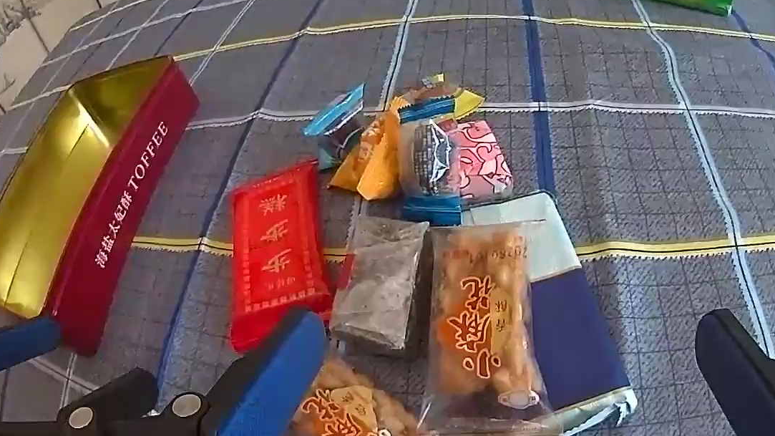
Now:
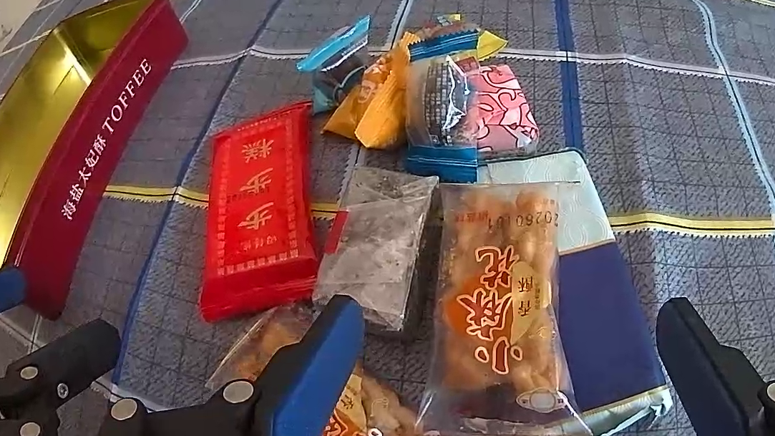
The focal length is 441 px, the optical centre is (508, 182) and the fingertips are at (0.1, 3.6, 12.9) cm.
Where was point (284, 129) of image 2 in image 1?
[295, 185]
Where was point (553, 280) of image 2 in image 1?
[524, 301]
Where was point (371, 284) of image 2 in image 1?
[377, 312]
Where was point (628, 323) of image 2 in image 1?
[593, 335]
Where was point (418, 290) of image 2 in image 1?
[416, 316]
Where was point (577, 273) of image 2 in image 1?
[546, 295]
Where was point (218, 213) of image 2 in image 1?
[242, 260]
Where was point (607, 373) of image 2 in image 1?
[575, 377]
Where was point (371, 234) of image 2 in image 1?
[375, 272]
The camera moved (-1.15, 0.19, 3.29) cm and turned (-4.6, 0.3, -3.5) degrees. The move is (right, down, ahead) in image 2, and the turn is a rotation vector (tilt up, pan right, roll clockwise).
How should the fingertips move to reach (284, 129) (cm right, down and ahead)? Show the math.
Match in image 1: (295, 185)
Lens distortion: too large to triangulate
Estimated depth ≈ 19.5 cm
Right of the camera ≈ -11.0 cm
Down from the camera ≈ -2.6 cm
From the fingertips = (right, down, depth) - fingertips = (-11.0, -2.6, 19.5) - (0.1, 3.6, 12.9) = (-11.1, -6.2, 6.6) cm
Would the fingertips close on that exact spot? no
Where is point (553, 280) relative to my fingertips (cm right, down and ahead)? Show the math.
Match in image 1: (524, 301)
Lens distortion: small
Corrected for the turn = (524, 301) rotated by (4.6, -0.3, 3.5) degrees = (515, 264)
Parallax in x = 515 - 553 = -38 px
Pixels from centre = 515 - 508 = 7 px
Depth = (focal length × move right - pixels from centre × move ahead) / parallax = (441 × (-1.15) - 7 × 3.29) / (-38) = (-507.15 - 23.03) / (-38) = -530.18 / (-38) = 14.0 cm
Right of the camera = (x - centre x) × depth / focal length = (553 - 508) × 14.0 / 441 = 1.4 cm
Down from the camera = (y - centre y) × depth / focal length = (280 - 182) × 14.0 / 441 = 3.1 cm
From the fingertips = (right, down, depth) - fingertips = (1.4, 3.1, 14.0) - (0.1, 3.6, 12.9) = (1.3, -0.5, 1.1) cm
Would the fingertips close on that exact spot? maybe
